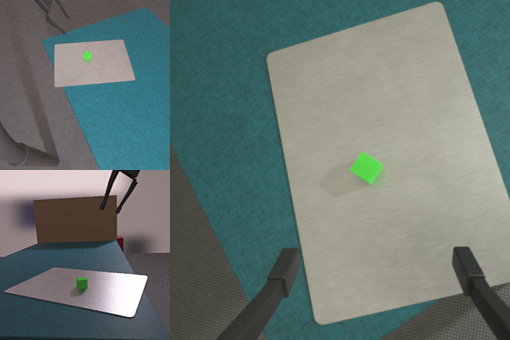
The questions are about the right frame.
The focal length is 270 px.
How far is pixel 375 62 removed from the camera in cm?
43.7

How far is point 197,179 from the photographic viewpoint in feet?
1.59

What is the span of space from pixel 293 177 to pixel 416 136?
0.20 m

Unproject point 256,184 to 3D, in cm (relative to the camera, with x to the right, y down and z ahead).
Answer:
(-13.0, 2.3, 45.7)

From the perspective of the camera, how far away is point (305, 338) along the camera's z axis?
0.40 m

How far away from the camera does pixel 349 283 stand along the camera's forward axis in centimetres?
39.1

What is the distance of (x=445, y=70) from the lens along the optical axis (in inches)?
15.96

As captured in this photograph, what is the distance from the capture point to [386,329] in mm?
370

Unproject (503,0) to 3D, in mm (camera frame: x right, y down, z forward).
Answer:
(262, -272, 403)

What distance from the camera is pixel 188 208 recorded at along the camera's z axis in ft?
4.84

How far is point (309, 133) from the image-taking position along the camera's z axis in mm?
445

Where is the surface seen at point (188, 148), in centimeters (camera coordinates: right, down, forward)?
(-25.1, -3.6, 50.0)

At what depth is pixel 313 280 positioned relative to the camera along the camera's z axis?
404mm
